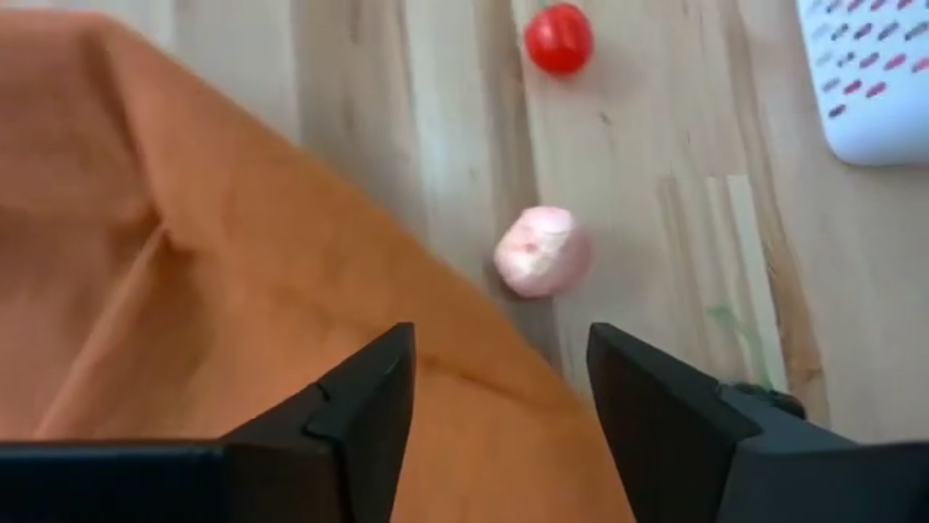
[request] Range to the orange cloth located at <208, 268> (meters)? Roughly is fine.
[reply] Approx. 0.16 m.
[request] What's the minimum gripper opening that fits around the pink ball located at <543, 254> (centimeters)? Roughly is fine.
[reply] Approx. 3 cm.
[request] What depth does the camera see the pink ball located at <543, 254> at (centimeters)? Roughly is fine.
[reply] Approx. 15 cm.
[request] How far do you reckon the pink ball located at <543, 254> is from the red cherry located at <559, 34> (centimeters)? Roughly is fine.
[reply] Approx. 8 cm.
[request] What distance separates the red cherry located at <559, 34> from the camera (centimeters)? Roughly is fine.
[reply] Approx. 17 cm.
